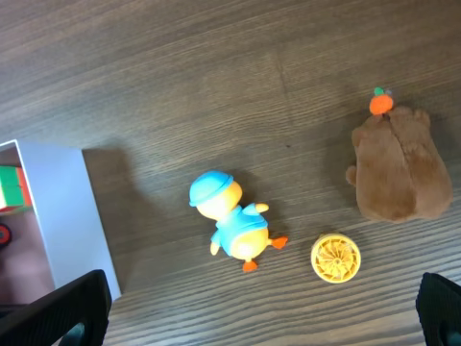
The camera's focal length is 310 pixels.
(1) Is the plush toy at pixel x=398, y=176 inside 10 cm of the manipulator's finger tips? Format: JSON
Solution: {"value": false}
